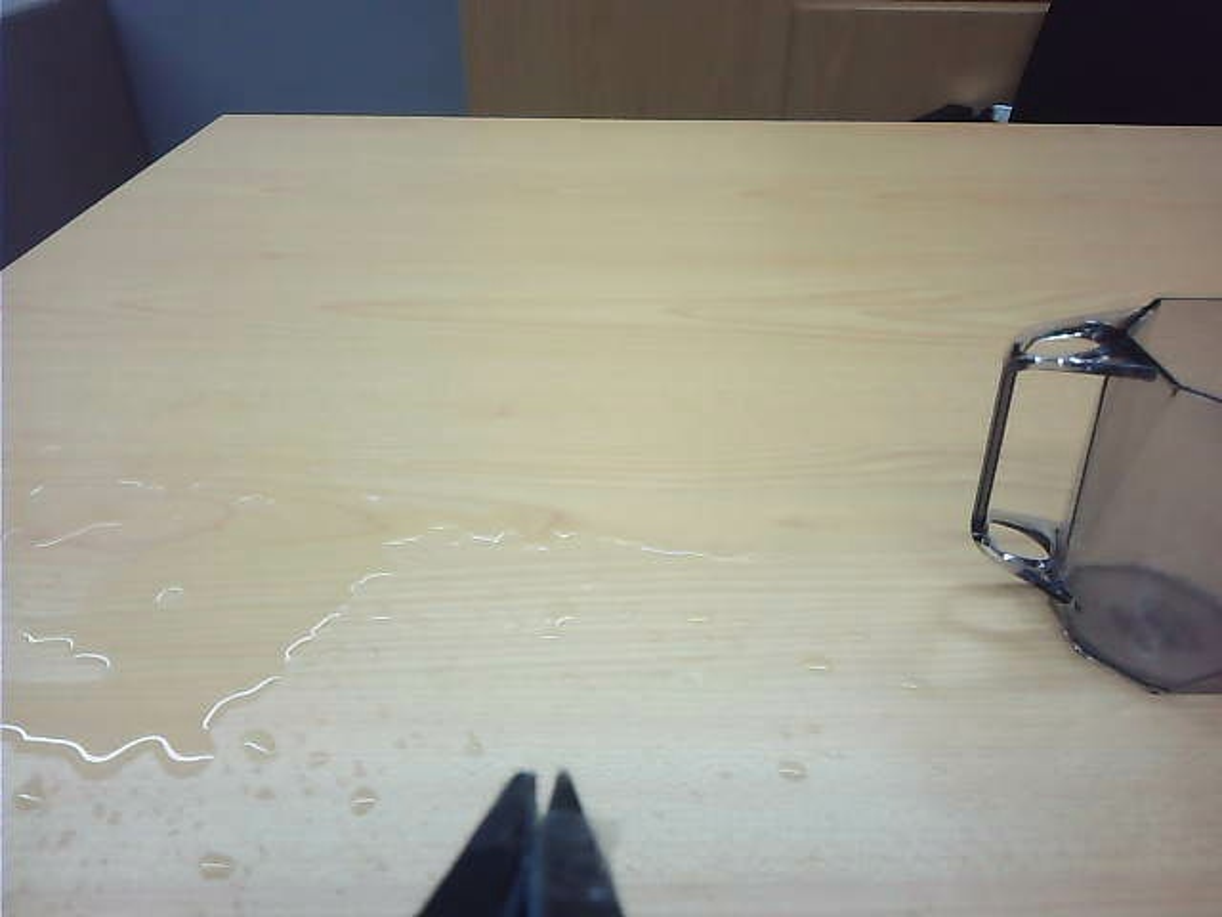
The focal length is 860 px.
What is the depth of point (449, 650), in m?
0.284
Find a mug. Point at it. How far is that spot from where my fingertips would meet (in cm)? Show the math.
Where the fingertips would meet: pixel (542, 808), depth ≈ 9.5 cm
Mug: pixel (1127, 505), depth ≈ 25.0 cm
Ahead = object depth - fingertip depth = 25.0 - 9.5 = 15.5 cm
Right of the fingertips ≈ 15.3 cm
Down from the fingertips ≈ -2.5 cm
Total distance = √(ahead² + right² + down²) = √(15.5² + 15.3² + (-2.5)²) = 21.9 cm
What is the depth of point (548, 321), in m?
0.482
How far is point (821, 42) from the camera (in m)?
1.353
